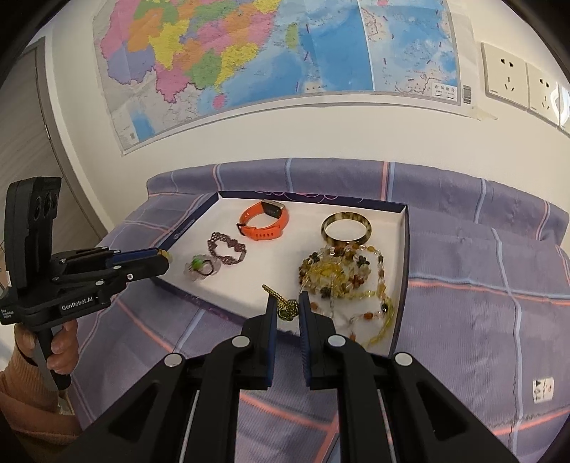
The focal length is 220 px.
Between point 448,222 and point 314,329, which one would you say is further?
point 448,222

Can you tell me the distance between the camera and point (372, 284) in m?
0.198

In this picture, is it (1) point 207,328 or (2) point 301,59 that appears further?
(2) point 301,59

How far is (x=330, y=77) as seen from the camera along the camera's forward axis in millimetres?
245

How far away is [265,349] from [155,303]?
0.748 feet

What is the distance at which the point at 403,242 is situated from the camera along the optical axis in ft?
0.695

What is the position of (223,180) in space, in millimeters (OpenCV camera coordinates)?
(-133, -138, 433)

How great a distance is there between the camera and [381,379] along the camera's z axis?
0.197 ft

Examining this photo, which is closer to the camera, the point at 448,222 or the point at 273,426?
the point at 273,426

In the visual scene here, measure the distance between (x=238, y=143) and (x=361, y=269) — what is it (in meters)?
0.336

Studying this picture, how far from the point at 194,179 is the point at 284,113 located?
270mm

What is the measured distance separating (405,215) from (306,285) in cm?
14.5

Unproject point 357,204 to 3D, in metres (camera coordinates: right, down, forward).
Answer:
(0.090, -0.053, 0.262)

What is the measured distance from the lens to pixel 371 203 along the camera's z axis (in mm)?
253

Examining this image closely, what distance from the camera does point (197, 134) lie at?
409mm

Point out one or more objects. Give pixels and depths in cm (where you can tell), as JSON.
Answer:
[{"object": "purple braided bracelet", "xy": [226, 248]}, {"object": "green bead", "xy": [198, 267], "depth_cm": 23.5}, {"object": "small white tag", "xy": [543, 390]}, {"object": "brown bangle", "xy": [347, 230]}, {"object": "orange watch", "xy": [264, 221]}]

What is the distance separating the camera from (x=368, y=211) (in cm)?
26.0

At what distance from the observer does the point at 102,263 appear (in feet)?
0.520
